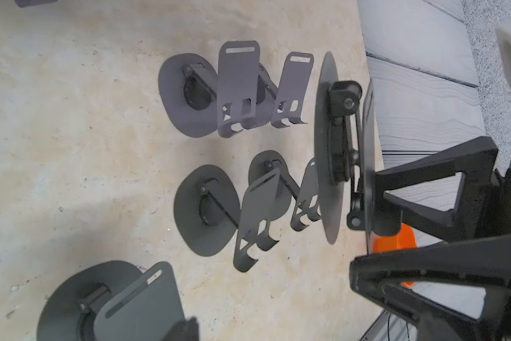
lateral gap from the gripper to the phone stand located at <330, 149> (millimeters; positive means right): 15
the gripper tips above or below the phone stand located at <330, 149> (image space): below
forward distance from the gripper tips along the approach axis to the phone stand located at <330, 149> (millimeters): 94
